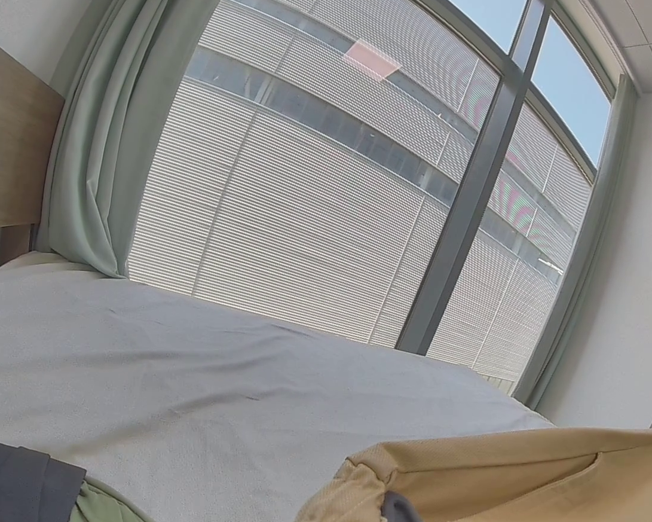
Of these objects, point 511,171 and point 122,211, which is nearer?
point 122,211

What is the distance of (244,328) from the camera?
2.905 ft

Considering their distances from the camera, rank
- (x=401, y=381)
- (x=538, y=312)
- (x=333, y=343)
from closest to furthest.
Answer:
1. (x=401, y=381)
2. (x=333, y=343)
3. (x=538, y=312)

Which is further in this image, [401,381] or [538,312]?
[538,312]

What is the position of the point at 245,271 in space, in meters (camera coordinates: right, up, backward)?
(-0.310, -0.035, -1.194)

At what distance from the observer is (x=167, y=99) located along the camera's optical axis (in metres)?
0.894

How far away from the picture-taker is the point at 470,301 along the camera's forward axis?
1.521m

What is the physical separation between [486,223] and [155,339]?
1.525 meters

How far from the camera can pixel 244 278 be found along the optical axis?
119.3 cm

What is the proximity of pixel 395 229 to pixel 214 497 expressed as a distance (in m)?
1.305

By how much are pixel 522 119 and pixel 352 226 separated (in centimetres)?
120.8

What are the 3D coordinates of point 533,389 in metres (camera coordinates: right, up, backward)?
(1.350, -0.784, -1.605)

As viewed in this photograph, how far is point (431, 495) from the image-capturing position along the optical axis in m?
0.078

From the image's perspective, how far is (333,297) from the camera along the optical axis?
1348mm

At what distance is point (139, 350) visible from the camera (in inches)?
20.29

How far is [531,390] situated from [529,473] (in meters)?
2.073

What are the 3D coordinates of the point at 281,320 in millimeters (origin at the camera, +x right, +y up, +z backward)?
(-167, -215, -1141)

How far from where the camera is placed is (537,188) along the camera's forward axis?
1620 mm

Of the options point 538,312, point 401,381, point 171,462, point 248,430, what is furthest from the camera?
point 538,312

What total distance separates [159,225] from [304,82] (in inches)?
29.54

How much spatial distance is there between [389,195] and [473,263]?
56.3cm

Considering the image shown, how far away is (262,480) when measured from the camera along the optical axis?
0.309m

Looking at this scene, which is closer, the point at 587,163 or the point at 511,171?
the point at 511,171
